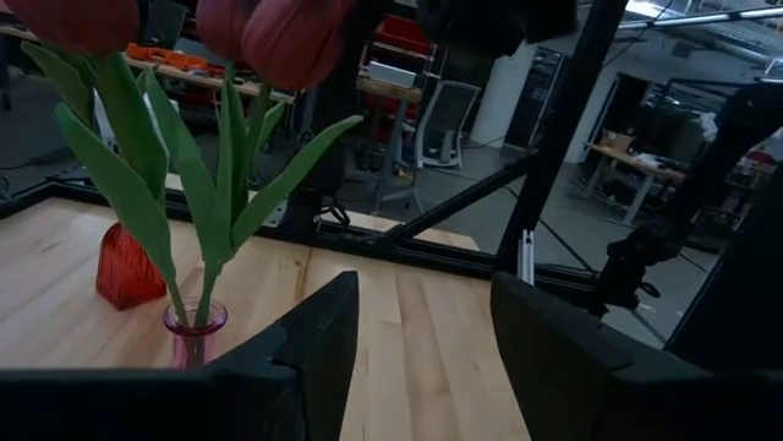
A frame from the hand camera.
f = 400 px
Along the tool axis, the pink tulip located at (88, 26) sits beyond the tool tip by 43 mm.
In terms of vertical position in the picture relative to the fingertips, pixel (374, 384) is further down.
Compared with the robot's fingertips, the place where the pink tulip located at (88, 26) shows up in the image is higher.
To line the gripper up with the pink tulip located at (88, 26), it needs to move 108 mm left.
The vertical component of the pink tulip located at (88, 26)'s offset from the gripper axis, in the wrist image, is 72 mm up.
